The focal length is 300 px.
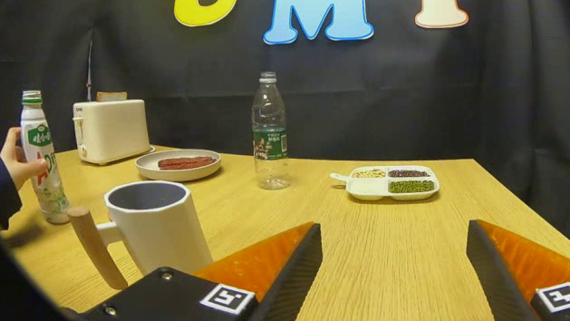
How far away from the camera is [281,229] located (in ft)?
1.236

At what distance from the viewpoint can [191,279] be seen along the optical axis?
0.099 m

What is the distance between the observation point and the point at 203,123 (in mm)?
986

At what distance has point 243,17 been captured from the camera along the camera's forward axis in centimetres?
87.9

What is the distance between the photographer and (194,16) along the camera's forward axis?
93.1 cm

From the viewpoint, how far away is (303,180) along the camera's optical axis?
1.914 ft

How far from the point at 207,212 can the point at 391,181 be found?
29.9cm

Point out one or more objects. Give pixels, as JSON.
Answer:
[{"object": "juice bottle", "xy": [42, 149]}, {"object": "cup", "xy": [154, 223]}]

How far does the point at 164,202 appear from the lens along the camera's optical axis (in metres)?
0.268

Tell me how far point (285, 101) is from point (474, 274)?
2.495 ft

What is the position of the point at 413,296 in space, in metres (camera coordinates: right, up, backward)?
(0.097, -0.144, -0.222)

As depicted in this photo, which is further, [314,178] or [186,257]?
[314,178]

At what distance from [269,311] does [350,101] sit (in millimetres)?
793

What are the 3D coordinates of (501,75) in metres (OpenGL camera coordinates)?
(0.574, 0.255, -0.613)

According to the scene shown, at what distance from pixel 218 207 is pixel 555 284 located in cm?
43.1

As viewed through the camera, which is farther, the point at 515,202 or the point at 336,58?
the point at 336,58

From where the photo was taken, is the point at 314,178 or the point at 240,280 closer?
the point at 240,280

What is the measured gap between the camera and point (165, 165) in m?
0.627
